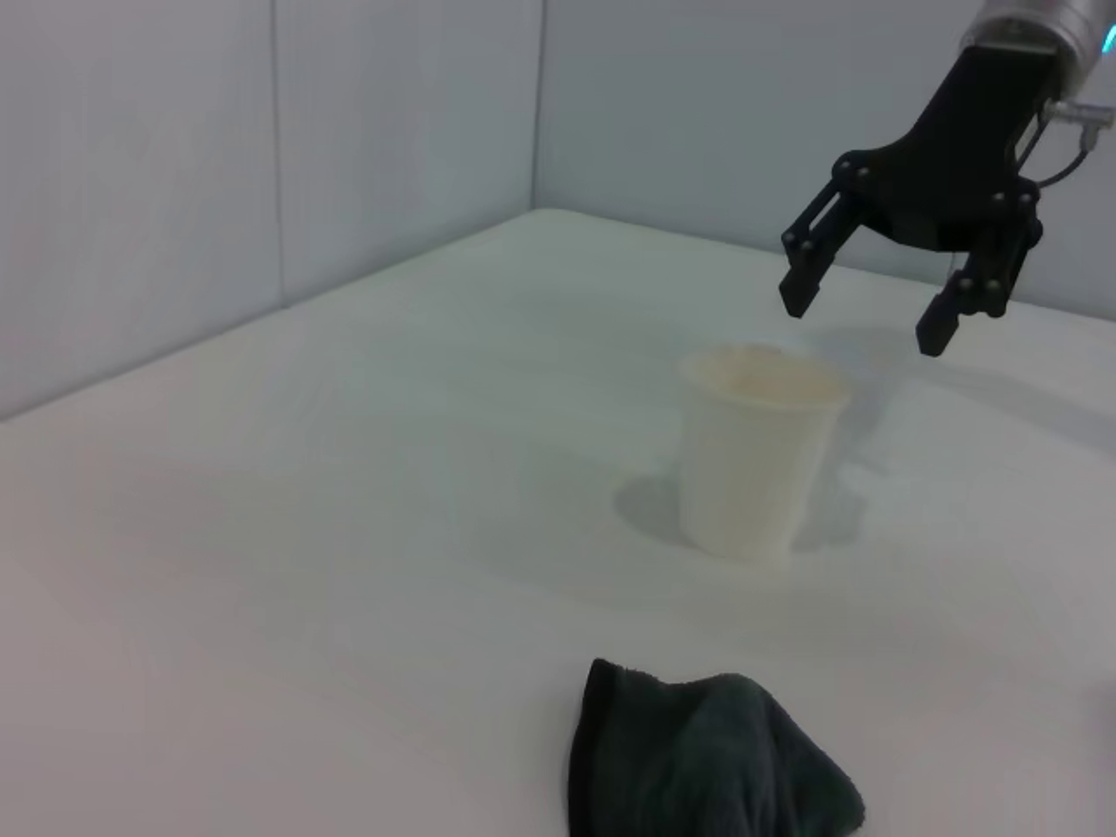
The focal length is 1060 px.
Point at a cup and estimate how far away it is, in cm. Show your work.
Location: (754, 454)
Edges: (721, 557), (774, 347)
Span in pixels = sqrt((774 - 721)^2 + (557 - 347)^2) = 217 px
True span ≈ 9.9 cm
Depth = focal length * true span / span in pixels = 1060 * 9.9 / 217 = 48.4 cm
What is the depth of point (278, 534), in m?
0.46
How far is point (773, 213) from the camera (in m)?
0.95
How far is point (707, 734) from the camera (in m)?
0.34
